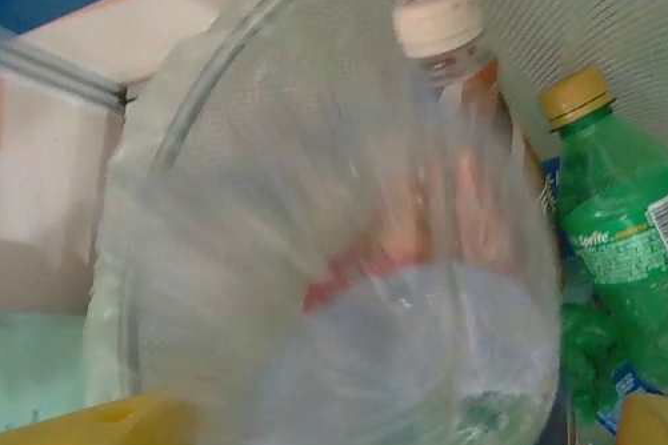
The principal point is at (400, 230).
Query: Using a camera-centered coordinate system with x right, y down, z forward, where is the green label, in m?
Result: (0.107, 0.003, 0.220)
